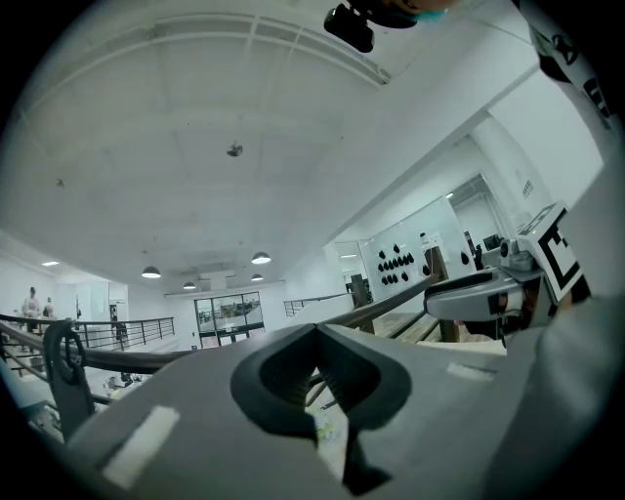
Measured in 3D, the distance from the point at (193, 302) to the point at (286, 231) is 5.42 m.
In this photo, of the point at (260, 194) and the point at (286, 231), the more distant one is the point at (286, 231).
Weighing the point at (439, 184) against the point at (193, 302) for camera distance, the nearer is the point at (439, 184).
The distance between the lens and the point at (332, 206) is 2.68 m.
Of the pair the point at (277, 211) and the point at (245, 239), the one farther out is the point at (245, 239).
